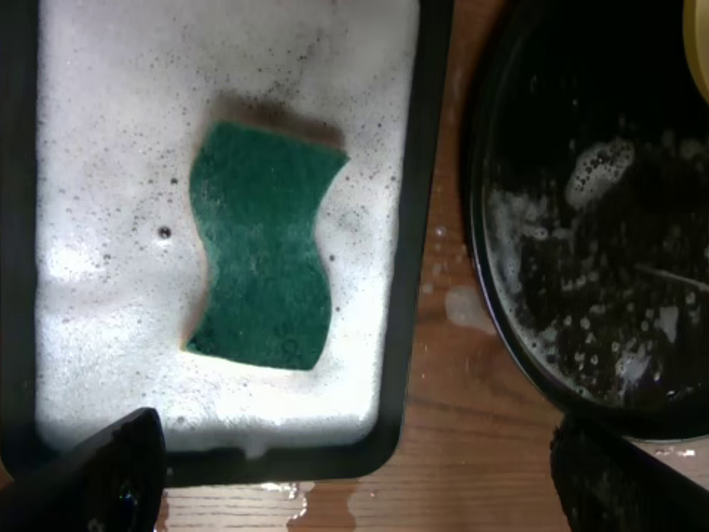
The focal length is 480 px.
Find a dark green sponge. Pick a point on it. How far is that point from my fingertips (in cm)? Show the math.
Where the fingertips would meet: at (355, 437), depth: about 9.5 cm
Dark green sponge: at (262, 172), depth: about 23.4 cm
Forward = object depth - fingertip depth = 23.4 - 9.5 = 13.9 cm
Right of the fingertips: about -4.7 cm
Down from the fingertips: about -8.0 cm
Straight-line distance = sqrt(forward^2 + right^2 + down^2) = sqrt(13.9^2 + (-4.7)^2 + (-8.0)^2) = 16.7 cm
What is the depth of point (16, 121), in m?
0.205
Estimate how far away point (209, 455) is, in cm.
25.4
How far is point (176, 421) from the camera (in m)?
0.250
